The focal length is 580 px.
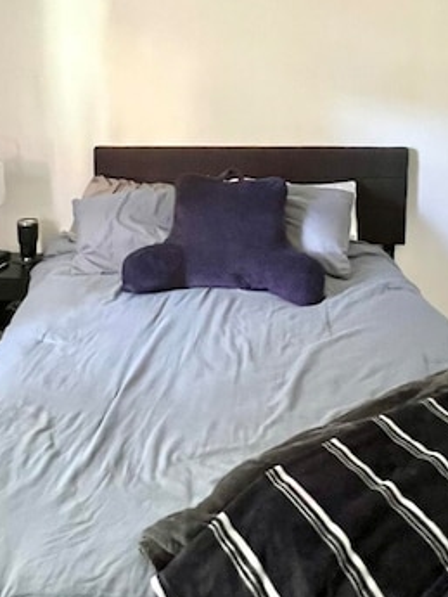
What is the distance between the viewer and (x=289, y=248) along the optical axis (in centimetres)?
230

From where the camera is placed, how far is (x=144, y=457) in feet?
4.46

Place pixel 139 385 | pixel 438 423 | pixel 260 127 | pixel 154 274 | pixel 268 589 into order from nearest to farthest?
pixel 268 589 < pixel 438 423 < pixel 139 385 < pixel 154 274 < pixel 260 127

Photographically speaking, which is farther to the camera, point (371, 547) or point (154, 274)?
point (154, 274)

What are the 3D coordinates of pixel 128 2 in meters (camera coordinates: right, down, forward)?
(-0.45, -1.39, 2.47)

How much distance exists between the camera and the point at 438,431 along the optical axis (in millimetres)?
1344

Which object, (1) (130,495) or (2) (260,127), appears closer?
(1) (130,495)

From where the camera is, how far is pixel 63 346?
70.9 inches

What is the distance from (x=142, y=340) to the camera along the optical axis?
72.4 inches

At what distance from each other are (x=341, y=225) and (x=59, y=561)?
1.67m

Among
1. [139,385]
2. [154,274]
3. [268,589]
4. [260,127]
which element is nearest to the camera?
[268,589]

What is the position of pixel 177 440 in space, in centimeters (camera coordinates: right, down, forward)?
(-11, 28, 141)

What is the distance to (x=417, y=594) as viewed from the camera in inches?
41.7

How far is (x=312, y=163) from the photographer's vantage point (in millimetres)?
2733

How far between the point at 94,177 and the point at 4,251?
0.55 m

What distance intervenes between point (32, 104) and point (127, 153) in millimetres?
520

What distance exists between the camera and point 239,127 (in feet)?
8.90

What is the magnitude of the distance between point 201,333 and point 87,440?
23.3 inches

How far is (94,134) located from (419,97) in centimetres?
160

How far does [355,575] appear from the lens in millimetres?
1081

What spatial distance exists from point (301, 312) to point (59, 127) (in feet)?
4.89

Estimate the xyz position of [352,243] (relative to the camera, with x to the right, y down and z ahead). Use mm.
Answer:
(580, -285, 2691)

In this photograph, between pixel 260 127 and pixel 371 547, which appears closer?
pixel 371 547
